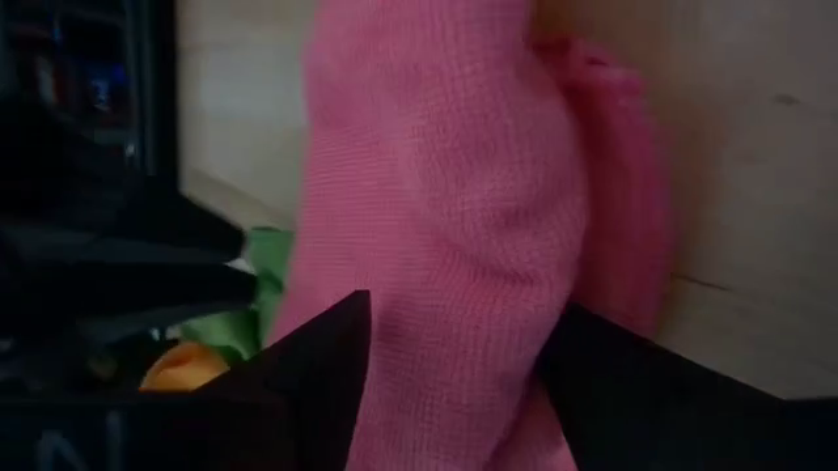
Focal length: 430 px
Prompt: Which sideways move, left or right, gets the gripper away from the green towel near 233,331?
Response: right

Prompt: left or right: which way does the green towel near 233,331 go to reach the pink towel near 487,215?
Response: right

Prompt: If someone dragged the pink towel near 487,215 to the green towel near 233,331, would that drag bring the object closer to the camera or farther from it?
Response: farther

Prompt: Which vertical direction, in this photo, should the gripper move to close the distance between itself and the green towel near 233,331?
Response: down

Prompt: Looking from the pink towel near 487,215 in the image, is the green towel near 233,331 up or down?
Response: down

